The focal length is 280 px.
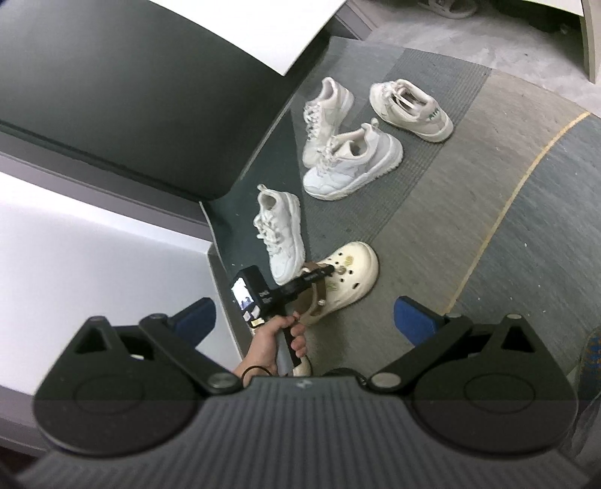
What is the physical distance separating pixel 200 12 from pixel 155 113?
1.354 ft

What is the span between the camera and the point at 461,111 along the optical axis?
0.504 metres

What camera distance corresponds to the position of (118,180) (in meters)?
0.835

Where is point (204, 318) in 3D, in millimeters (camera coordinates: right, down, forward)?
(-42, 35, 109)

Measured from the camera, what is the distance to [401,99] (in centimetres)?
50.8

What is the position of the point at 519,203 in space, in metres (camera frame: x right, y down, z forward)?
(0.378, -0.055, 0.384)

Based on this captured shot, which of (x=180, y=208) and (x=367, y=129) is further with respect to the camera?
(x=180, y=208)

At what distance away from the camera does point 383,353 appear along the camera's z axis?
507 millimetres

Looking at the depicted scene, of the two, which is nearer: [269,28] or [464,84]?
[464,84]

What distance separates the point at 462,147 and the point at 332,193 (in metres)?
0.332

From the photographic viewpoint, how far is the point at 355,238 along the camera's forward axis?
63.9cm

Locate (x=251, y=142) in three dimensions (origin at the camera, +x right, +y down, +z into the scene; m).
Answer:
(-0.213, -0.372, 1.073)

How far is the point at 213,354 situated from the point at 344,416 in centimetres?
74.7

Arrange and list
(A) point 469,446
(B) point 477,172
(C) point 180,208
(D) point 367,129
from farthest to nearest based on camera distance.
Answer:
(C) point 180,208 > (D) point 367,129 > (B) point 477,172 > (A) point 469,446

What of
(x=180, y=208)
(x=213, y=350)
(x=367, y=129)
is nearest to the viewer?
(x=367, y=129)

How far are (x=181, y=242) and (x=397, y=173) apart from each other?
79.0cm

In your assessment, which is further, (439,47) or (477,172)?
(439,47)

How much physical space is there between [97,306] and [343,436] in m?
0.753

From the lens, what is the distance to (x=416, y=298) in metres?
0.493

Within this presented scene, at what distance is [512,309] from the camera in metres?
0.356

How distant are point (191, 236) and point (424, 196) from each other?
0.812 meters

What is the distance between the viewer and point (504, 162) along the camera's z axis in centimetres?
41.7

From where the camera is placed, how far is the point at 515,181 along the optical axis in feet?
1.298
